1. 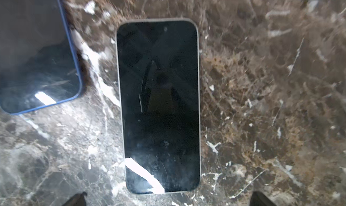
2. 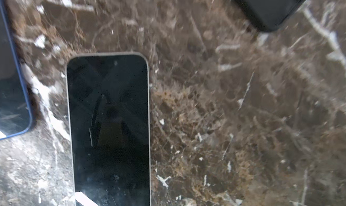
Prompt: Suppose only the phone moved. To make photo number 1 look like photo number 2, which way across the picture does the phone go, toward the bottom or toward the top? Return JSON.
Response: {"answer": "toward the bottom"}

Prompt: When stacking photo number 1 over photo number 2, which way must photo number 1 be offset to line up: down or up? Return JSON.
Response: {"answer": "down"}

